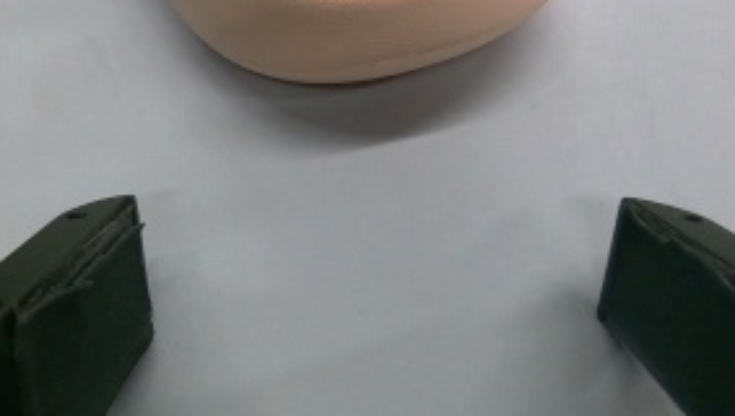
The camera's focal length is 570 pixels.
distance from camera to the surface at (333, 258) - 109mm
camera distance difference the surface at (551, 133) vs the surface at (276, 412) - 27mm
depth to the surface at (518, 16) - 119mm
